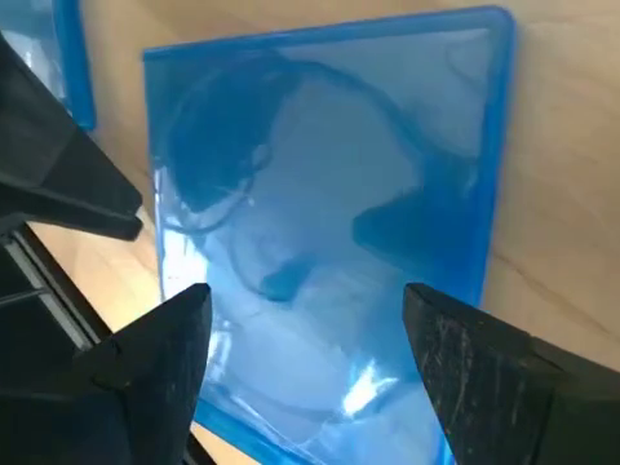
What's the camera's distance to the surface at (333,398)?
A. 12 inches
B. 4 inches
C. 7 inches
C

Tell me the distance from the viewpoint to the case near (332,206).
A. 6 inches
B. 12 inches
A

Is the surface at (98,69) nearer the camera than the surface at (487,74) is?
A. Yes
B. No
B

